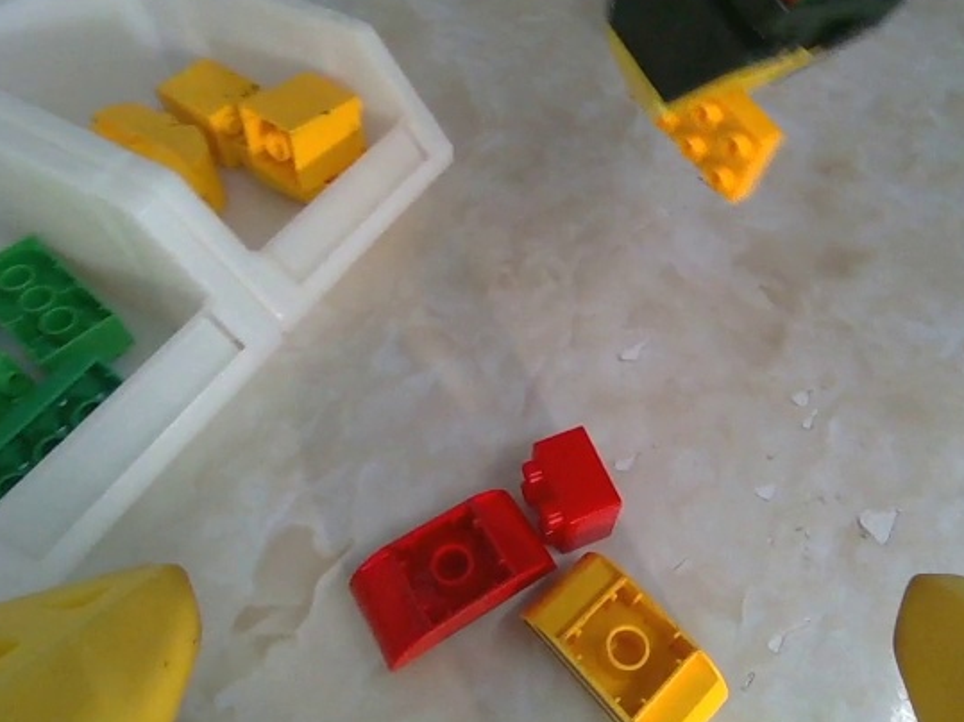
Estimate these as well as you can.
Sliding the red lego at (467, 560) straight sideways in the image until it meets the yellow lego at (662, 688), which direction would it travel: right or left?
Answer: Right
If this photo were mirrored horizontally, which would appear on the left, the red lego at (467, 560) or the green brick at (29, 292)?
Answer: The red lego
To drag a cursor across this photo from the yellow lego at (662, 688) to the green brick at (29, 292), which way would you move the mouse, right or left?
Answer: Left
